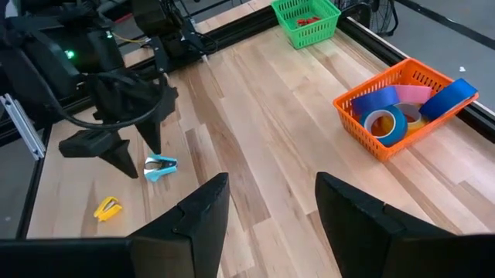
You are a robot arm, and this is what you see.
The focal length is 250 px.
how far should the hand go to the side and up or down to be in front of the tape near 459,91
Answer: 0.245 m right; 0.003 m up
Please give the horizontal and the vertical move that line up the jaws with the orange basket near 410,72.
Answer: 0.241 m right; 0.015 m up
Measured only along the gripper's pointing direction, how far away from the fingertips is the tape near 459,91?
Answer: about 0.212 m
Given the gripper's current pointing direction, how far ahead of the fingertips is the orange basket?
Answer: about 0.314 m
